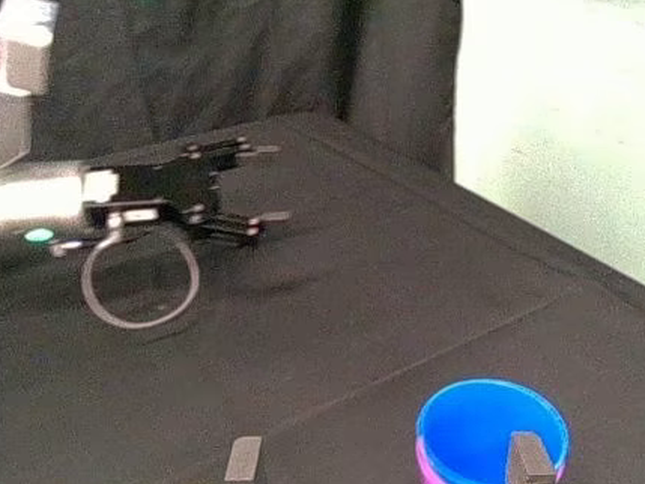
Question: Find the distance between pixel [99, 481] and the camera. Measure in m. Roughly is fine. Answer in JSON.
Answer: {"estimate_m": 0.36}

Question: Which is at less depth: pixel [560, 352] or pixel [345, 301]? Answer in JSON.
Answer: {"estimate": "pixel [560, 352]"}

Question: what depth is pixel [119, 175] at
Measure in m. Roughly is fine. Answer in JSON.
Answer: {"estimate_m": 0.46}

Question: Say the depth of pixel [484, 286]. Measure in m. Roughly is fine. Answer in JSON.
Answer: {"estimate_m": 0.50}

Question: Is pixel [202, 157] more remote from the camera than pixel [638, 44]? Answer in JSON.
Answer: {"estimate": false}

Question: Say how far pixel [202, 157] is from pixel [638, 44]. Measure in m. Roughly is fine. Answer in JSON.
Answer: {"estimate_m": 0.57}

